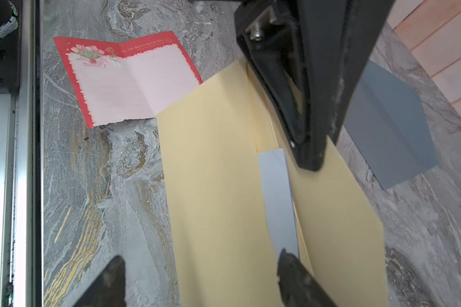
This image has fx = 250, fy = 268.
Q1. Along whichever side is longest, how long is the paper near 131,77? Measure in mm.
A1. 166 mm

